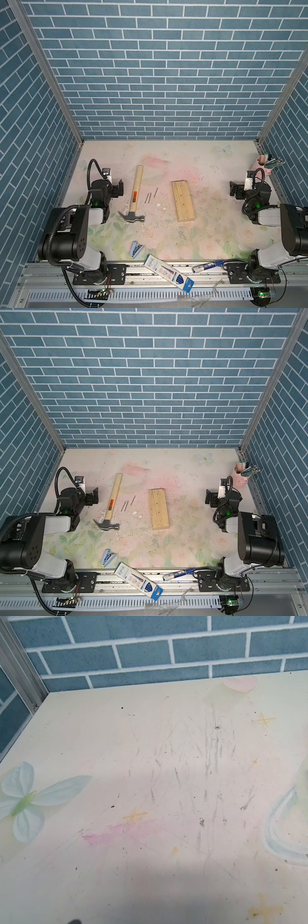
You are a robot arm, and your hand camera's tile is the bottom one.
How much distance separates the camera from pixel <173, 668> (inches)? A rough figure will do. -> Depth: 15 in.
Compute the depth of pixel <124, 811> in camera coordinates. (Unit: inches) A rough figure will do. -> Looks like 9 in.
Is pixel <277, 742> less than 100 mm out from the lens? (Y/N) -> N
